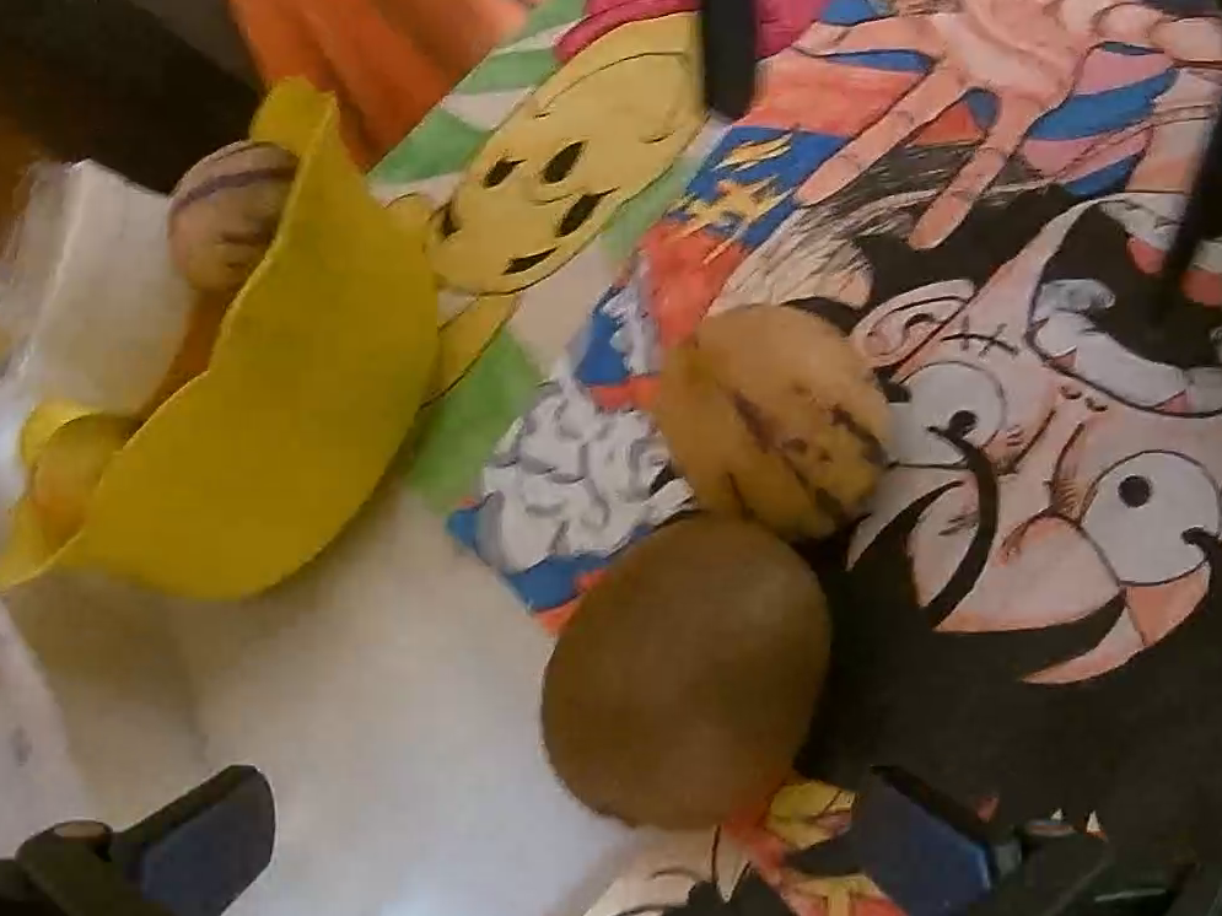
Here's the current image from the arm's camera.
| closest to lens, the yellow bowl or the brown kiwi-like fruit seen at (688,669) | The brown kiwi-like fruit |
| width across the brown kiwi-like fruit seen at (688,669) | 0.050 meters |
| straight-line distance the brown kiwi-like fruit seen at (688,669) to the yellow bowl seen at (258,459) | 0.164 meters |
